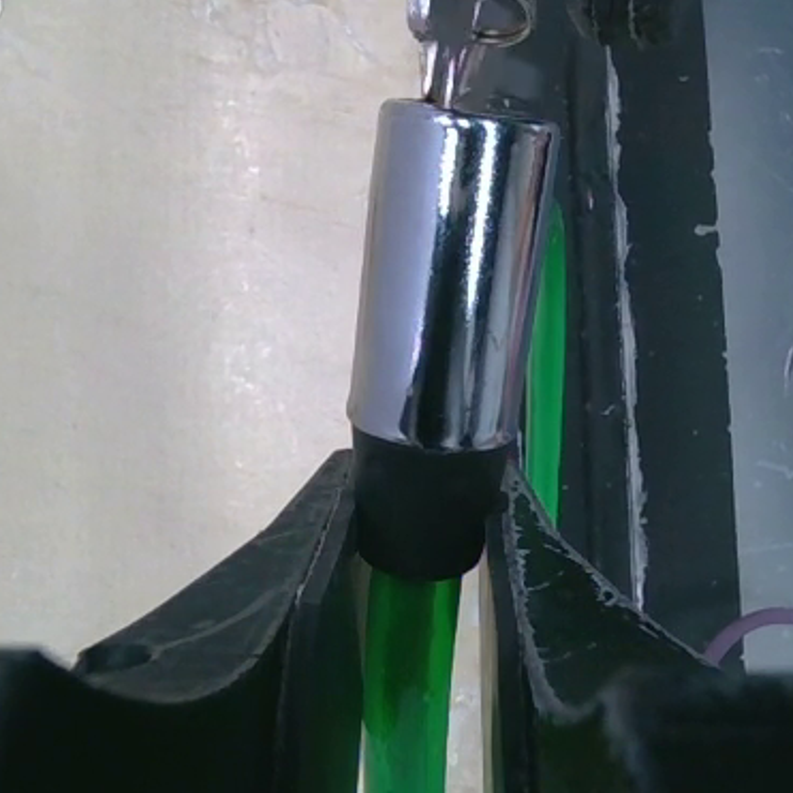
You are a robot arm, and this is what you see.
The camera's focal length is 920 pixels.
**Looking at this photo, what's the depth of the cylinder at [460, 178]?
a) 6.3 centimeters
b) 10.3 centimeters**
b) 10.3 centimeters

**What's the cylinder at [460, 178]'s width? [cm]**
2.0 centimeters

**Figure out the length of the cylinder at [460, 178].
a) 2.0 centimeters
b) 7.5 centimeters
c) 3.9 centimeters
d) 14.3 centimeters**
c) 3.9 centimeters

